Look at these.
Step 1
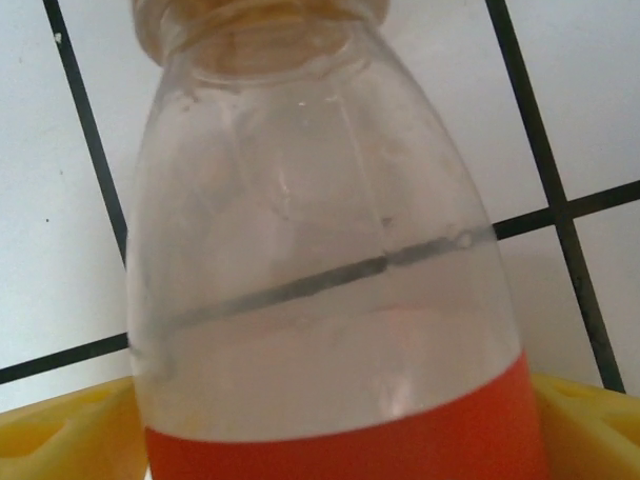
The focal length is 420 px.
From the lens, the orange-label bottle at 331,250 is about 3.4 in away.
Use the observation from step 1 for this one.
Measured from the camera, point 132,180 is 4.1 in away.
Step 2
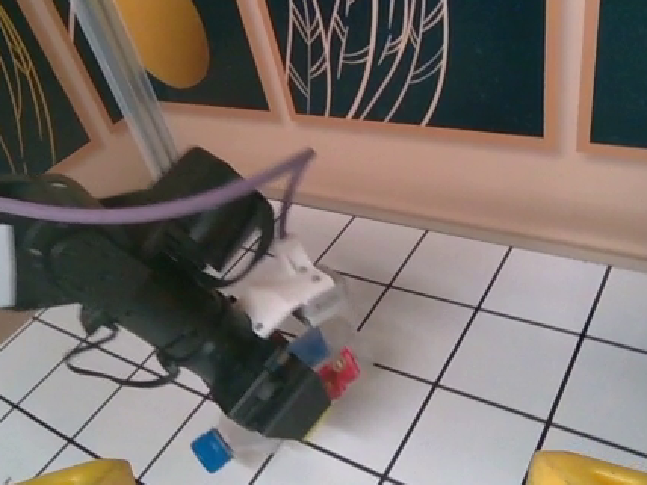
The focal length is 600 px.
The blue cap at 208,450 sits 17.9 in from the camera.
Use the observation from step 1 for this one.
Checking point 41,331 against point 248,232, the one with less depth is point 248,232.
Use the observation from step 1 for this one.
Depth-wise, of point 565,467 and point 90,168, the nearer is point 565,467.
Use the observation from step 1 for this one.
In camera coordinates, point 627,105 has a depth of 3.4 in.
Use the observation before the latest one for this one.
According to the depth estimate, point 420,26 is 3.6 in from the camera.
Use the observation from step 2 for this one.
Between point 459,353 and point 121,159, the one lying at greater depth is point 121,159.
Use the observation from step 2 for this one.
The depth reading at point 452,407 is 20.2 in.
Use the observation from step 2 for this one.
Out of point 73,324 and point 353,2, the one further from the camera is point 73,324.
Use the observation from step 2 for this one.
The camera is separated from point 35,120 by 30.9 in.
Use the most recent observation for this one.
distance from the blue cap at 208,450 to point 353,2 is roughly 17.9 in
